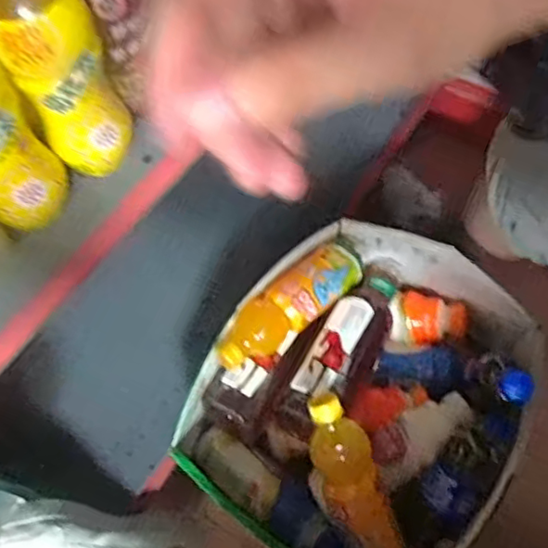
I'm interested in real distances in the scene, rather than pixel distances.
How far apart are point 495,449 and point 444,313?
0.19 metres

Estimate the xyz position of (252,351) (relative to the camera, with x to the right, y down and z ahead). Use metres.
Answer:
(-0.023, 0.086, 0.668)

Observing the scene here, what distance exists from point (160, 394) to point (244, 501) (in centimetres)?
22.9

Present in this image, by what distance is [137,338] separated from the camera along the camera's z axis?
33.54 inches

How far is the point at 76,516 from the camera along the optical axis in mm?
719

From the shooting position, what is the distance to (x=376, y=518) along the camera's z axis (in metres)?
0.58

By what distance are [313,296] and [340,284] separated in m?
0.04

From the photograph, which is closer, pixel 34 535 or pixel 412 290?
pixel 34 535

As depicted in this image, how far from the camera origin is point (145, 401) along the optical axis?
2.769ft

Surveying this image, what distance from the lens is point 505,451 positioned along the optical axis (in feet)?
2.00

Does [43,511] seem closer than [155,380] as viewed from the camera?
Yes

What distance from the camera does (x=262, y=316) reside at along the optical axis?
0.68 metres

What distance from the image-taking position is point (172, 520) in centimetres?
79.1

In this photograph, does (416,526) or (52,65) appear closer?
(52,65)

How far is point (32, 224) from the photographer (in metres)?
0.48

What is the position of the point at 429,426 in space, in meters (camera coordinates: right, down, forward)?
(0.172, 0.168, 0.662)

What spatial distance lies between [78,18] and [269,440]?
0.50 m

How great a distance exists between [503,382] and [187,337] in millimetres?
447

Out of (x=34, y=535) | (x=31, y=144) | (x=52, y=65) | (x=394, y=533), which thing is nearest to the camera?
(x=52, y=65)

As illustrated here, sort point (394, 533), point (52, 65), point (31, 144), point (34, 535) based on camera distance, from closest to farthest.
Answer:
point (52, 65) < point (31, 144) < point (394, 533) < point (34, 535)

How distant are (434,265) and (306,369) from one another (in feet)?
0.71

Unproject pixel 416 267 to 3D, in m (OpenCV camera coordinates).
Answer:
(0.184, -0.008, 0.765)

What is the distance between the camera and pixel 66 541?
0.67 m
